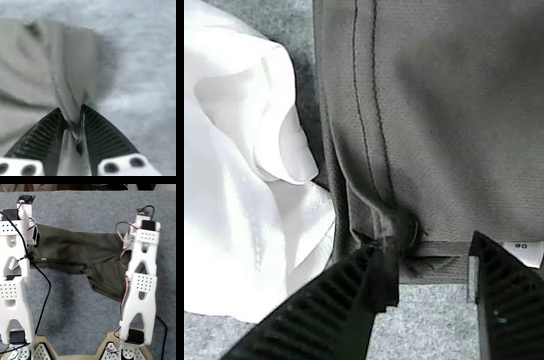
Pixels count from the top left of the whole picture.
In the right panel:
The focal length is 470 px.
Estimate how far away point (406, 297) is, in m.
0.198
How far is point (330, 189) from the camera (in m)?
0.176
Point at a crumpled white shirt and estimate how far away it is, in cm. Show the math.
Pixel: (190, 159)
Opposite edges: (215, 9), (215, 315)
Apparent size = 315 - 9 = 306 px
True size: about 10.3 cm
Distance = focal length * true size / apparent size = 470 * 10.3 / 306 = 15.8 cm
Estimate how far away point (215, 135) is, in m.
0.154
